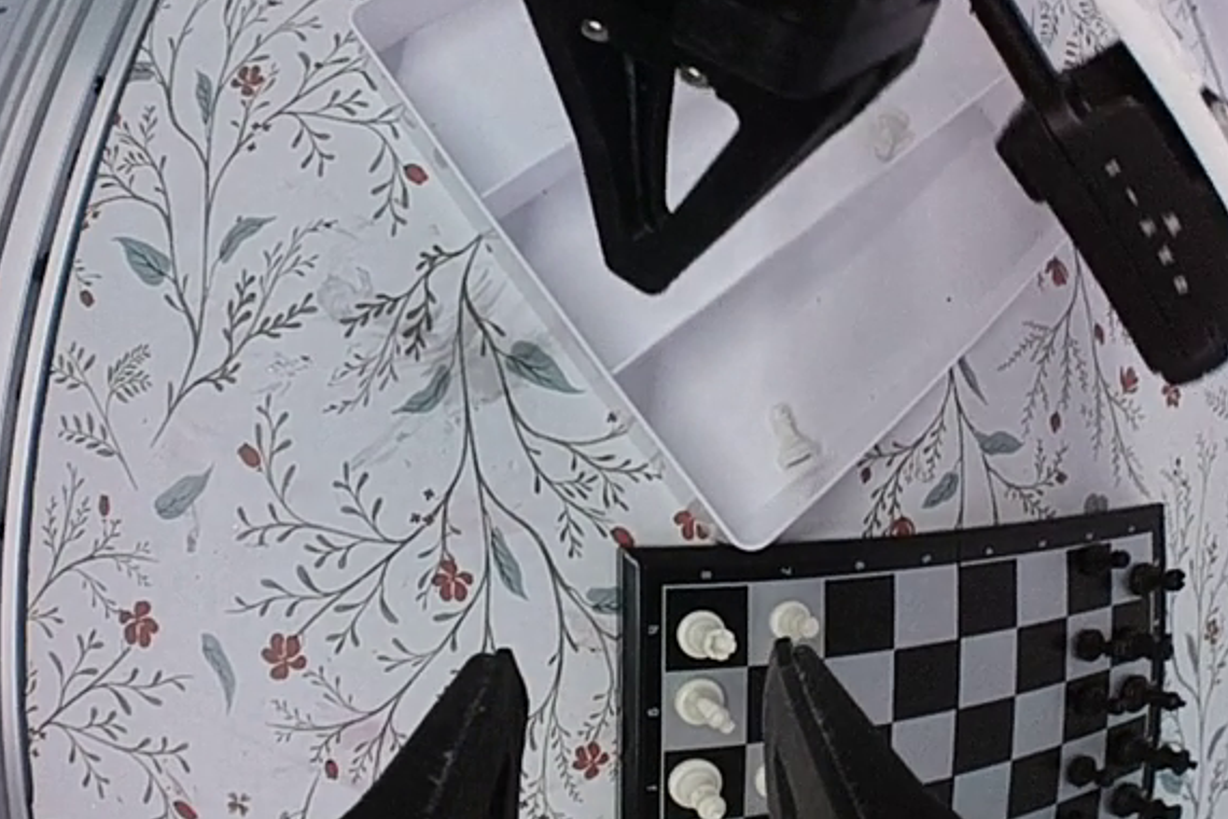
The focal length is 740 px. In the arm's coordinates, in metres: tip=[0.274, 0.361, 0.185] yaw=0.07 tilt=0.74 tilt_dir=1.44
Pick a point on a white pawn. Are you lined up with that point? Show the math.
White pawn: at (701, 634)
Spot straight below the gripper: (554, 579)
Error right in the picture ≈ 0.049 m
Error up in the picture ≈ -0.019 m
Picture right, in the arm's axes = (cos(yaw), sin(yaw)) = (cos(0.07), sin(0.07)) = (0.998, 0.070)
Picture up, in the arm's axes = (-sin(yaw), cos(yaw)) = (-0.070, 0.998)
Move = error right × picture right + error up × picture up = 0.049 × (0.998, 0.070) + (-0.019) × (-0.070, 0.998) = (0.050, -0.016) m
New position = tip + move = (0.274, 0.361) + (0.050, -0.016) = (0.324, 0.345) m
Length of the move = √(0.050² + (-0.016)²) = 0.052 m
Lined up (within 0.02 m)? 0.052 ≥ 0.02, so no
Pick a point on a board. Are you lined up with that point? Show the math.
Board: at (951, 628)
Spot straight below the gripper: (554, 579)
Error right in the picture ≈ 0.160 m
Error up in the picture ≈ -0.032 m
Picture right, in the arm's axes = (cos(yaw), sin(yaw)) = (cos(0.07), sin(0.07)) = (0.998, 0.070)
Picture up, in the arm's axes = (-sin(yaw), cos(yaw)) = (-0.070, 0.998)
Move = error right × picture right + error up × picture up = 0.160 × (0.998, 0.070) + (-0.032) × (-0.070, 0.998) = (0.162, -0.021) m
New position = tip + move = (0.274, 0.361) + (0.162, -0.021) = (0.436, 0.340) m
Length of the move = √(0.162² + (-0.021)²) = 0.163 m
Lined up (within 0.02 m)? 0.163 ≥ 0.02, so no
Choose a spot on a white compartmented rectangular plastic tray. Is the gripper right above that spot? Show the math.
White compartmented rectangular plastic tray: at (864, 276)
Spot straight below the gripper: (554, 579)
Error right in the picture ≈ 0.136 m
Error up in the picture ≈ 0.124 m
Picture right, in the arm's axes = (cos(yaw), sin(yaw)) = (cos(0.07), sin(0.07)) = (0.998, 0.070)
Picture up, in the arm's axes = (-sin(yaw), cos(yaw)) = (-0.070, 0.998)
Move = error right × picture right + error up × picture up = 0.136 × (0.998, 0.070) + 0.124 × (-0.070, 0.998) = (0.127, 0.133) m
New position = tip + move = (0.274, 0.361) + (0.127, 0.133) = (0.401, 0.494) m
Length of the move = √(0.127² + 0.133²) = 0.184 m
Lined up (within 0.02 m)? 0.184 ≥ 0.02, so no
